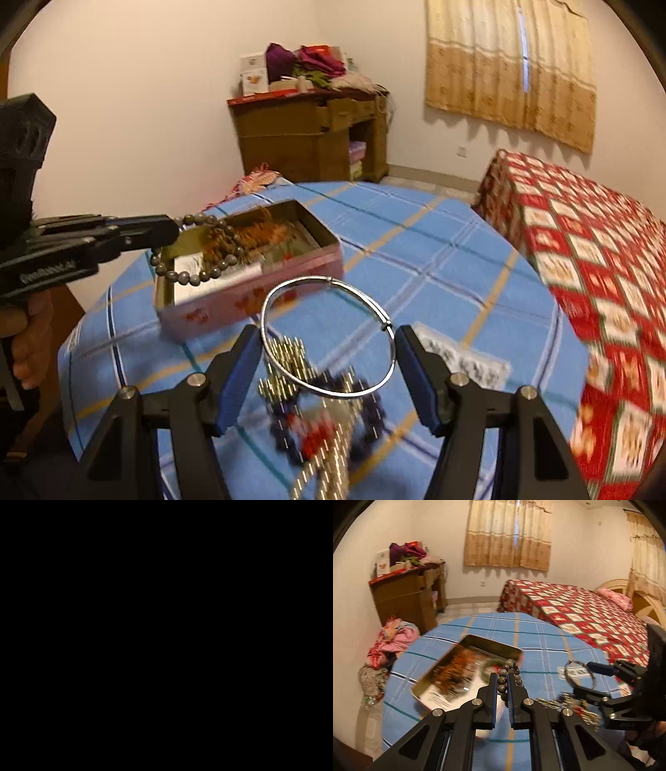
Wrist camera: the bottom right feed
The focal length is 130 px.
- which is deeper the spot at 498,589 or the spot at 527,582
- The spot at 498,589 is more distant.
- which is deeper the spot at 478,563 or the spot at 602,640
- The spot at 478,563 is more distant.
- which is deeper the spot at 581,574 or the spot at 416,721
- The spot at 581,574 is more distant.
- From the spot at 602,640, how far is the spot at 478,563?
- My estimate is 2.00 m.
